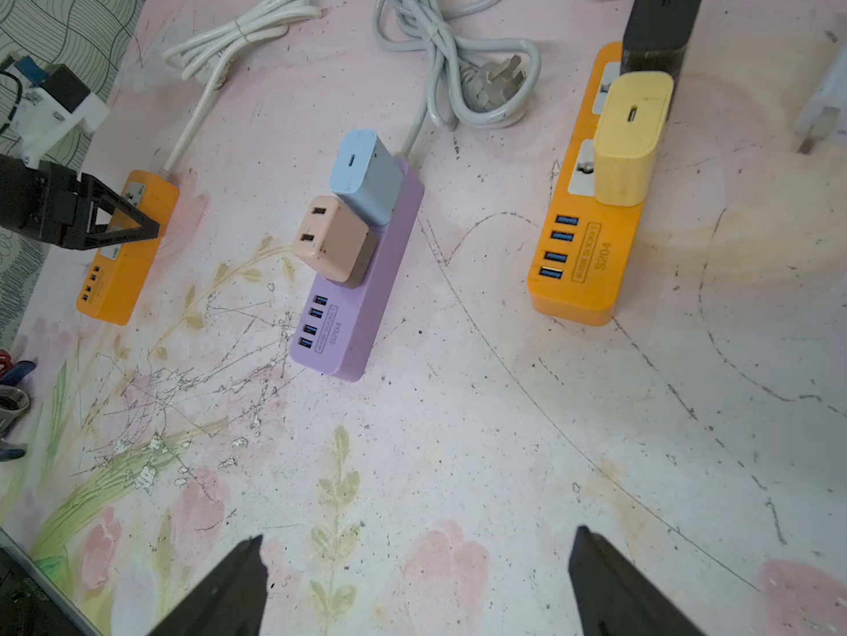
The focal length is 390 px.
**Question:** Estimate the distance between the camera and the yellow plug at pixel (637, 104). (in inches)
**Answer:** 7.2

**Question:** Give the up/down error between the gripper's forward axis and the yellow plug at pixel (637, 104), measured in the wrist camera view. (in inches)
**Answer:** 3.9 up

**Question:** side-to-side offset of the yellow plug at pixel (637, 104) from fingertips
(in inches)
**Answer:** 4.1 to the right

